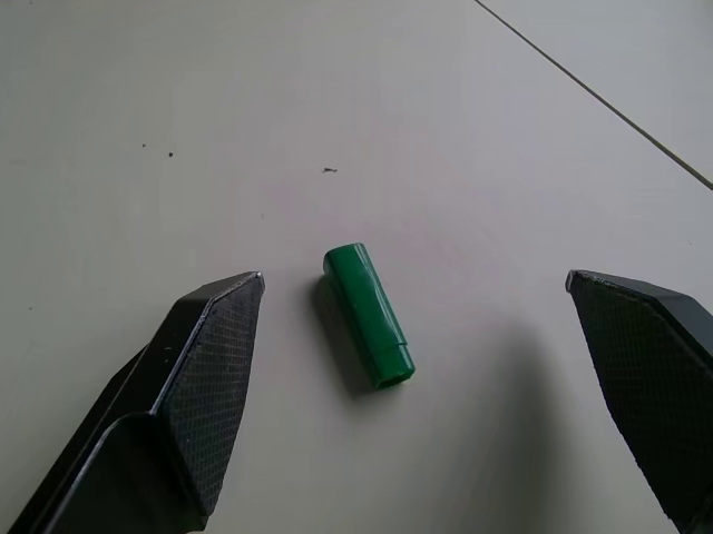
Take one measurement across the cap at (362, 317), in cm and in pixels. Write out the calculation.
Actual size ≈ 1.1 cm
Endpoints: (347, 324), (390, 305)
Size in pixels = √((390 − 347)² + (324 − 305)²) = 47 px
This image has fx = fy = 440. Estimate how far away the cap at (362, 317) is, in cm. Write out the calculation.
Depth = focal length × actual size / size in pixels = 440 × 1.1 / 47 = 10.3 cm
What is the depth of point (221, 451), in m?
0.07
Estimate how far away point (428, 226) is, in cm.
13.2
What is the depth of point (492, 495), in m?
0.09
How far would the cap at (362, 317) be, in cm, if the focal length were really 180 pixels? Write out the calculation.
Depth = focal length × actual size / size in pixels = 180 × 1.1 / 47 = 4.2 cm
